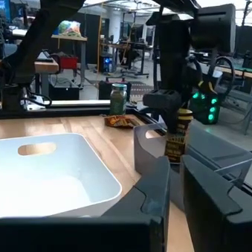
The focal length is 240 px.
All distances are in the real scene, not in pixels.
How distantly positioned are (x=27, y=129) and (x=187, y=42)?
45.0 centimetres

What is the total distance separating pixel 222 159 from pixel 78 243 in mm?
462

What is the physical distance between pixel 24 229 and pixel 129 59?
524.3 centimetres

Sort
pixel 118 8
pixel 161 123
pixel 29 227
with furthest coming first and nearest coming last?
pixel 118 8
pixel 161 123
pixel 29 227

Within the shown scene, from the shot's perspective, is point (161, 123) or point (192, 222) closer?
point (192, 222)

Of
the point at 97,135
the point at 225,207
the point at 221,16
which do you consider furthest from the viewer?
the point at 97,135

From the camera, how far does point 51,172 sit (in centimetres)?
41.4

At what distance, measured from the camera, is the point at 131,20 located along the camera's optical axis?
199.25 inches

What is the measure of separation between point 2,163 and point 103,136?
0.278 m

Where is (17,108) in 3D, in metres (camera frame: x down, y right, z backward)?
(-0.052, -0.313, -0.729)

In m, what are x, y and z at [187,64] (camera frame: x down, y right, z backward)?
(-0.110, 0.112, -0.425)

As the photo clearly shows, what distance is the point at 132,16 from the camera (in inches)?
198.09

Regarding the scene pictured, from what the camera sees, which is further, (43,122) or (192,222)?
(43,122)

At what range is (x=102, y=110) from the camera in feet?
2.748

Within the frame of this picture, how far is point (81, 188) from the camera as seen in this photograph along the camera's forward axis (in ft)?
1.308

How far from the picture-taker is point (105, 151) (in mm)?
542

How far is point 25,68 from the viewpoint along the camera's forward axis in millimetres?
658

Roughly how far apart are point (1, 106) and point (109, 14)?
482.2 cm

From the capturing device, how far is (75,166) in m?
0.422

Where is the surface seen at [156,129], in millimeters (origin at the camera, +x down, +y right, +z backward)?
(8, 68, -527)

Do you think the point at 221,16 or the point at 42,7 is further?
the point at 42,7

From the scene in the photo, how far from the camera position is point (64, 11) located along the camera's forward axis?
0.548 metres
